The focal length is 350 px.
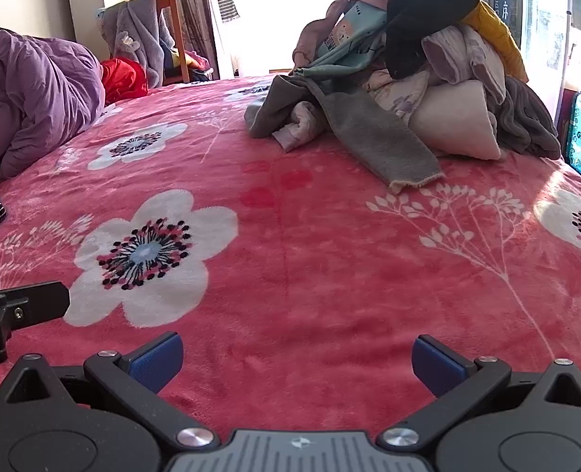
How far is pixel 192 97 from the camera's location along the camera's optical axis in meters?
0.972

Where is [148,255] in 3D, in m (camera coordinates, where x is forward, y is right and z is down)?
(0.375, -0.162, 0.021)

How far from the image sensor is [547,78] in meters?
1.260

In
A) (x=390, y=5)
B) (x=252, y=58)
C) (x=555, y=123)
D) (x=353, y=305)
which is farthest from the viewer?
(x=252, y=58)

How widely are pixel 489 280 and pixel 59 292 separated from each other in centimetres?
33.1

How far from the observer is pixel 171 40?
1439 millimetres

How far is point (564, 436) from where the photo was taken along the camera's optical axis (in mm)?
43

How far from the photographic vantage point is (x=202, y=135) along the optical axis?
656 millimetres

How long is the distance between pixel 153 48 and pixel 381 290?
154.9cm

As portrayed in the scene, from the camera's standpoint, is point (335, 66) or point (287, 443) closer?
point (287, 443)

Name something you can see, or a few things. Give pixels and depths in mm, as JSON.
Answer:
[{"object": "blanket", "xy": [326, 264], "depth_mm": 331}]

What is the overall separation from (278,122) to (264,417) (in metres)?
0.479

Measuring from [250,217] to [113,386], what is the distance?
344mm

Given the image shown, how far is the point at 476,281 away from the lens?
288mm

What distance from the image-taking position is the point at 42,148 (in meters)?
0.708

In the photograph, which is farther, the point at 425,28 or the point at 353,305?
the point at 425,28

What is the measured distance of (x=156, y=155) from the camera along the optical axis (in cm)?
60.1

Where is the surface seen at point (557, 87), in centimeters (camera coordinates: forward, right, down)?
(119.5, 126.2, -72.8)
